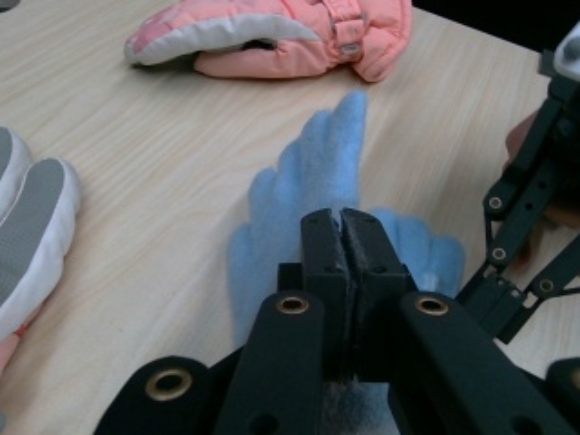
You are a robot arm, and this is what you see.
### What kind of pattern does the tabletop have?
Light wood grain

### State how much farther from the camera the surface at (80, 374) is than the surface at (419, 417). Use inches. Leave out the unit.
3.9

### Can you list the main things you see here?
Light blue gloves, pink-and-white padded gloves, black gripper parts, a table

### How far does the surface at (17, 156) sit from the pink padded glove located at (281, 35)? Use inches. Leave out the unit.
6.8

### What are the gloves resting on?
A pale wooden-looking table

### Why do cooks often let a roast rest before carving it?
So it keeps more of its juices

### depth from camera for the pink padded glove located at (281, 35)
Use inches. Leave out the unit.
10.4

